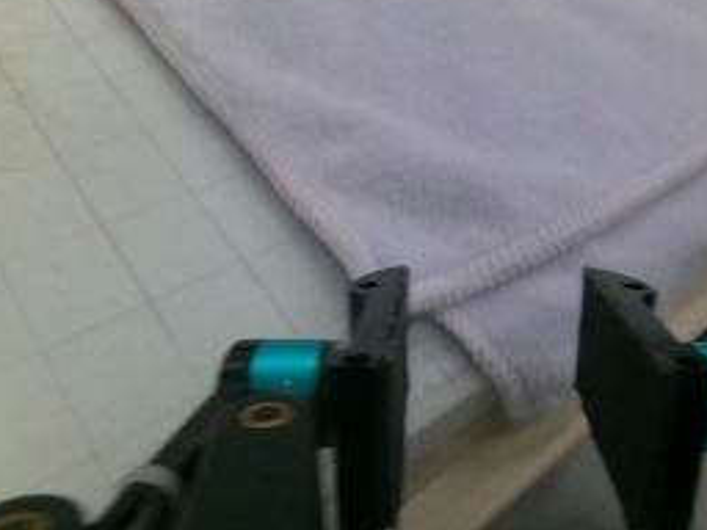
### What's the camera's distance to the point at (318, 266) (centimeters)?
Around 13.4cm.

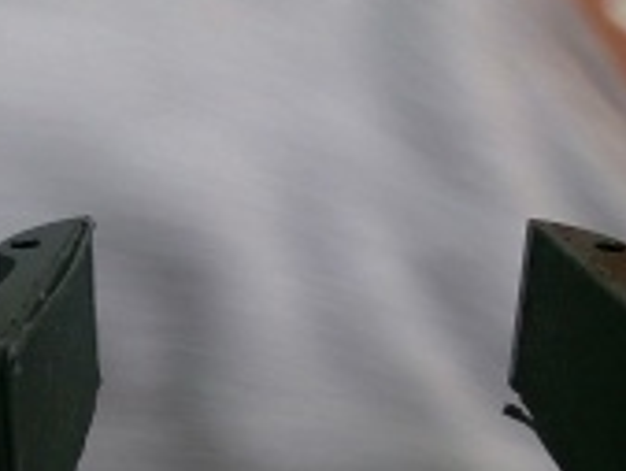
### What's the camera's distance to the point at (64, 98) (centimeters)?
Around 17.4cm.

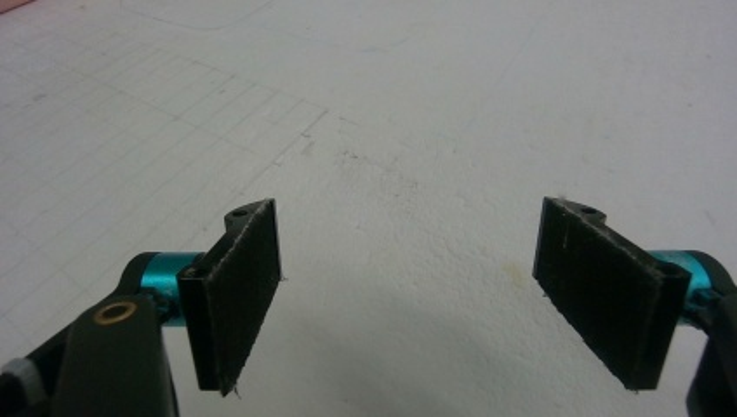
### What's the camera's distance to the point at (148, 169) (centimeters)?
Around 19.8cm.

